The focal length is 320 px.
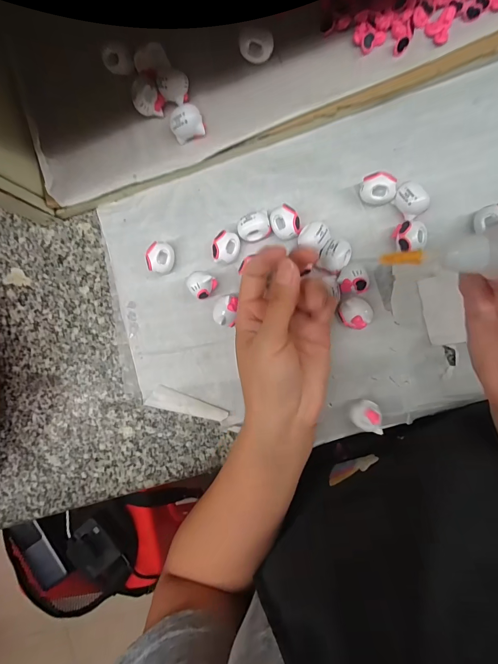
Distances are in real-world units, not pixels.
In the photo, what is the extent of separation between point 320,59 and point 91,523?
67.8 cm

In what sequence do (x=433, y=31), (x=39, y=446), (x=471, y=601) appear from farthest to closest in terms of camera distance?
(x=39, y=446) → (x=433, y=31) → (x=471, y=601)

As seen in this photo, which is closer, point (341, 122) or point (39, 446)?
point (341, 122)

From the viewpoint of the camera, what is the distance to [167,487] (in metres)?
0.58

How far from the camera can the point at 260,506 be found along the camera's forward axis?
0.757 feet

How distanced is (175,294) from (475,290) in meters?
0.21

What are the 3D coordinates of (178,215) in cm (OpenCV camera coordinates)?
(-6.0, -9.8, 27.4)

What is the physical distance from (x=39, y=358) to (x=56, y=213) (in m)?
0.13

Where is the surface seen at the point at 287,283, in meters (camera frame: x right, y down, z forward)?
(0.024, -0.030, 0.198)

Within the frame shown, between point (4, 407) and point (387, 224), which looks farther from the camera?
point (4, 407)

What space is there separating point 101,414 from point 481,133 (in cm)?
38.2

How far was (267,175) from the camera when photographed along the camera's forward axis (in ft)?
0.85

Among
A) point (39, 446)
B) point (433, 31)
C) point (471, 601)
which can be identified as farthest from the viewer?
point (39, 446)

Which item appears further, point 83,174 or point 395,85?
point 83,174

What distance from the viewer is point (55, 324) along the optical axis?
0.959 ft

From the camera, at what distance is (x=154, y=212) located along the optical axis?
27.6 cm

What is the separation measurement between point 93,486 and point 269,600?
17.9 centimetres

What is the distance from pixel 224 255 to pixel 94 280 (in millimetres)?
123

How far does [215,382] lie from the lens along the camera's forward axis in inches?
10.82

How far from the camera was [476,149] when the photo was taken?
24.6cm

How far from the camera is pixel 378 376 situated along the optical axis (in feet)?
0.84

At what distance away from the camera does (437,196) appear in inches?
9.74

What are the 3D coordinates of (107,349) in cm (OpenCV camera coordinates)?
(-12.5, 1.6, 28.7)
